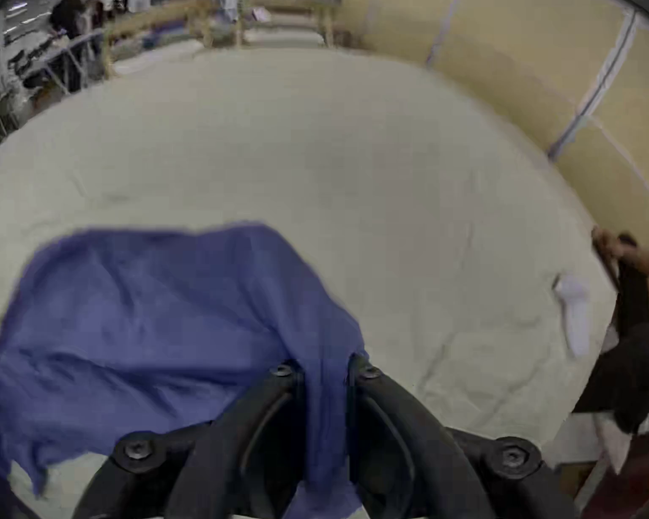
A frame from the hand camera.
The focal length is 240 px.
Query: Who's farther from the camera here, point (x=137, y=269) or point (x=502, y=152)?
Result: point (x=502, y=152)
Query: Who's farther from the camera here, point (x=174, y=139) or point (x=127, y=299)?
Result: point (x=174, y=139)
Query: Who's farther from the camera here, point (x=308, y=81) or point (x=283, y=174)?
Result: point (x=308, y=81)
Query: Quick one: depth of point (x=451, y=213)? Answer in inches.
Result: 10.4 in
